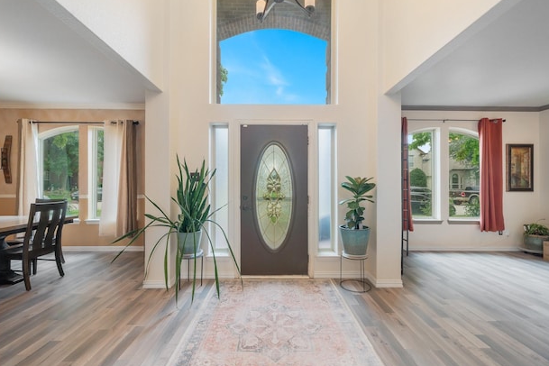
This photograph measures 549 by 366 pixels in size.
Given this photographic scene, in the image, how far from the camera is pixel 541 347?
6.75 feet

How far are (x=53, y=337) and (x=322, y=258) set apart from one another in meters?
2.75

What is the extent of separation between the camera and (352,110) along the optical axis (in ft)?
11.3

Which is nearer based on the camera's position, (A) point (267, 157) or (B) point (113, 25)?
(B) point (113, 25)

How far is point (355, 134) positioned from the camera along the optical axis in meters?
3.47

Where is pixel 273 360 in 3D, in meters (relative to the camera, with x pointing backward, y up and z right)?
(-1.94, -1.27, 0.00)

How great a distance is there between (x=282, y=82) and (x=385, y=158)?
1686 mm

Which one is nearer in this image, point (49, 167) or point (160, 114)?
point (160, 114)

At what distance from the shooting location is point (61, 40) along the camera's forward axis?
8.68 feet

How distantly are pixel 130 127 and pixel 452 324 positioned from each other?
518cm

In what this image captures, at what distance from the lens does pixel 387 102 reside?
322 cm

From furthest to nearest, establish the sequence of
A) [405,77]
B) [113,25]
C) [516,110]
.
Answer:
1. [516,110]
2. [405,77]
3. [113,25]

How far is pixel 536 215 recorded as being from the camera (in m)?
4.80

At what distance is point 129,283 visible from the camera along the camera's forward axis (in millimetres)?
3339

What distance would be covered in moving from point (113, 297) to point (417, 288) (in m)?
3.46

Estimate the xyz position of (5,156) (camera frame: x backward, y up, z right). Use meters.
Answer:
(-4.74, 0.47, -4.68)

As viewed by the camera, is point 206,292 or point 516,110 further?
point 516,110

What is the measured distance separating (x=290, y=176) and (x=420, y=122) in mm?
2956

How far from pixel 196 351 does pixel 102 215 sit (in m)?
3.62

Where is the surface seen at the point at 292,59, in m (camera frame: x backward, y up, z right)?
(-3.88, 1.81, 0.27)

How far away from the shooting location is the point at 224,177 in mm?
3634

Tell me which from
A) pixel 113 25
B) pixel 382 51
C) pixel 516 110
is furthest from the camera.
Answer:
pixel 516 110

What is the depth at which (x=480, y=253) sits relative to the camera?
4.65m
